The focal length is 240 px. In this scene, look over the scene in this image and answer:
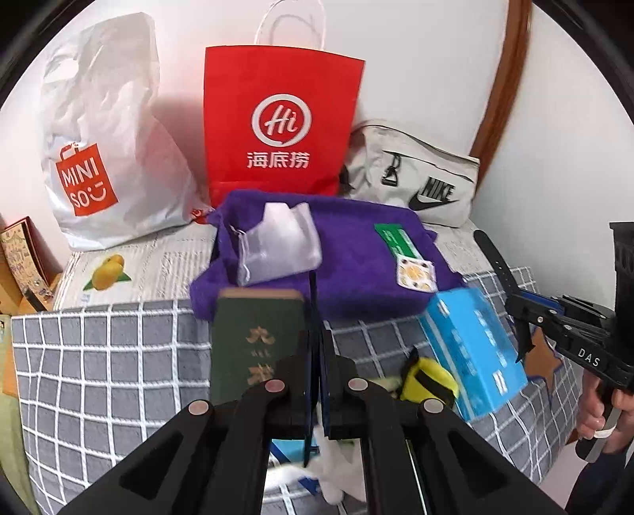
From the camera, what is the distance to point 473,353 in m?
0.210

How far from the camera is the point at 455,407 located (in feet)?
0.724

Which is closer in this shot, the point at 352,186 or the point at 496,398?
the point at 496,398

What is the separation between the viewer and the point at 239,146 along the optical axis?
317mm

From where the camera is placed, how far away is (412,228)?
16.12 inches

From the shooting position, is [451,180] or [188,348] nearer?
[188,348]

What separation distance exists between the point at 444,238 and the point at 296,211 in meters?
0.344

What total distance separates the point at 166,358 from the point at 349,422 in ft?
0.704

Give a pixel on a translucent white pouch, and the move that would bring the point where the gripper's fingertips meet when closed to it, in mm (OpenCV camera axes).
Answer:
(277, 246), offset (-41, -68, 145)

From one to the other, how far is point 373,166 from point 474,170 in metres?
0.292

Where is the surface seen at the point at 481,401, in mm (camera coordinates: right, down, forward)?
(176, 133, 184)

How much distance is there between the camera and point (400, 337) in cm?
27.8

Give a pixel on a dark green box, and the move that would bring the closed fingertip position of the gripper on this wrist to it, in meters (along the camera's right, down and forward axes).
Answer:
(258,340), offset (-0.043, 0.016, 0.051)

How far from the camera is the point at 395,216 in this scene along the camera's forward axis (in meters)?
0.425

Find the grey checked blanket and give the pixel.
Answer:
(99, 356)

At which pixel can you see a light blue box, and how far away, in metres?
(475,349), 0.213 metres

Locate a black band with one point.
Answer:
[495, 253]

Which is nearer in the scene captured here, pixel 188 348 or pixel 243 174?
pixel 188 348

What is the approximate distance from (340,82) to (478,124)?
54.0 centimetres

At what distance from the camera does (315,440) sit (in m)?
0.176

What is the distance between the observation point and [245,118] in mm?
285

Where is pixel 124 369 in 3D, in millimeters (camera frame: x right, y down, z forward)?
(-196, 98, 181)

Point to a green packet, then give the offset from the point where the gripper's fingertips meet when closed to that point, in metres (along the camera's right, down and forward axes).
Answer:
[396,241], offset (0.140, -0.091, 0.261)
